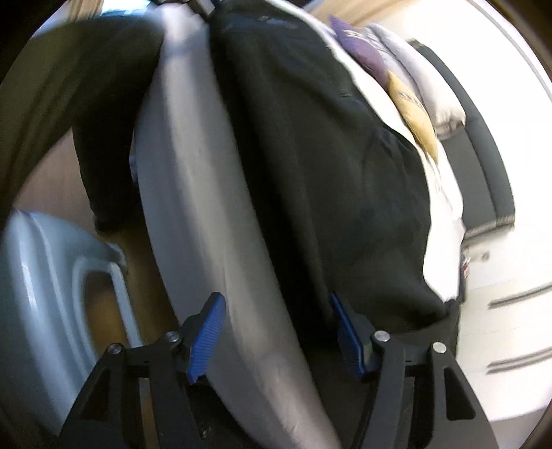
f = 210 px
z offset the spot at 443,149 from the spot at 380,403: 43.9 inches
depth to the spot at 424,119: 26.2 inches
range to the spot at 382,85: 26.7 inches
